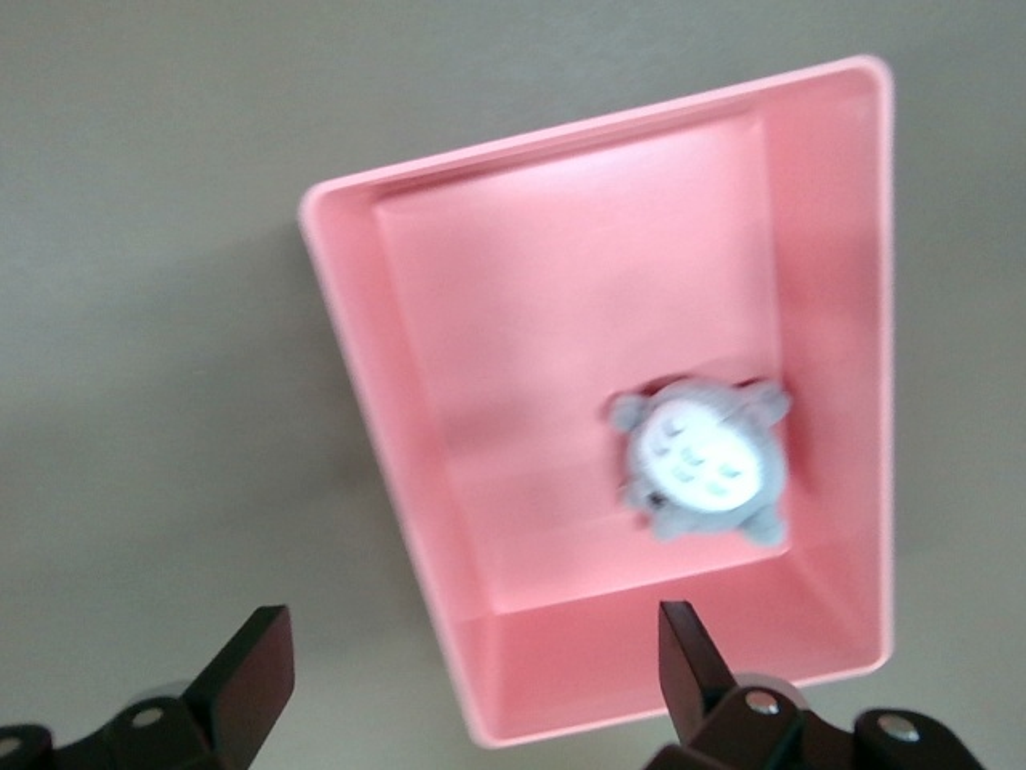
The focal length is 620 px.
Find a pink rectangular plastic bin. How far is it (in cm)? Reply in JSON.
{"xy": [515, 281], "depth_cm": 36.1}
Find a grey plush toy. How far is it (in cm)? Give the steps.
Pixel: (707, 466)
Endpoints: (627, 458), (784, 463)
Span in pixels = sqrt((784 - 627)**2 + (463 - 458)**2) = 157 px
True span ~ 8.6 cm
Distance = focal length * true span / span in pixels = 620 * 8.6 / 157 = 34.0 cm
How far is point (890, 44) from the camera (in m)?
0.323
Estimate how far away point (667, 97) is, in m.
0.328
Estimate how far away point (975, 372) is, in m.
0.394
